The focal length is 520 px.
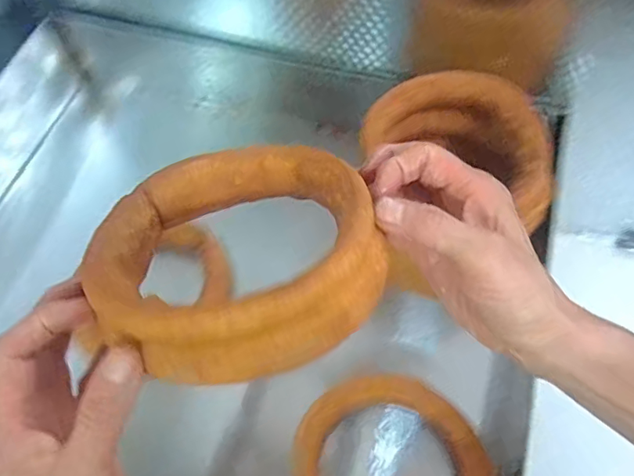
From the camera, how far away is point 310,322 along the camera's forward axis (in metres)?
0.22

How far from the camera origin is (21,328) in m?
0.23

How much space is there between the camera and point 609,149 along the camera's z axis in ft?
2.16

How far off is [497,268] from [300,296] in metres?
0.10

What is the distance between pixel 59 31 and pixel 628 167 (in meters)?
0.74

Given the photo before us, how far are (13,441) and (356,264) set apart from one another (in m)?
0.16

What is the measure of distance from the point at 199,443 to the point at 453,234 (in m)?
0.55

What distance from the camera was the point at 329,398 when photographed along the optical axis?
1.550 feet

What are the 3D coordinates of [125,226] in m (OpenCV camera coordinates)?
(-0.106, -0.006, 0.288)

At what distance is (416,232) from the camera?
0.817ft

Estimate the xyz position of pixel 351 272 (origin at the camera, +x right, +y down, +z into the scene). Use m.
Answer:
(0.015, 0.015, 0.223)

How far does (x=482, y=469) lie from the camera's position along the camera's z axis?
0.44 m

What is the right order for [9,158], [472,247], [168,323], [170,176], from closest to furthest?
[168,323], [472,247], [170,176], [9,158]

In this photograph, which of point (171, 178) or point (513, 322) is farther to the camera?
point (171, 178)

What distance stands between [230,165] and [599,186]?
1.810 feet

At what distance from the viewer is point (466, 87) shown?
46.0cm

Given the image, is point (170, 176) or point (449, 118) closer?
point (170, 176)

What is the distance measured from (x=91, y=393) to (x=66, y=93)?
582 mm

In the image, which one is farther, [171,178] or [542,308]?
[171,178]

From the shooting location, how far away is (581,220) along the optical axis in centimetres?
69.9

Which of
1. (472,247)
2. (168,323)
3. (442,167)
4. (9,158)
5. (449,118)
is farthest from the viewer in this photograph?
(9,158)

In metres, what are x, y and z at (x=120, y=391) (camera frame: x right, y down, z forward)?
(-0.082, 0.064, 0.218)

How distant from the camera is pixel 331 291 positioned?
21.8cm
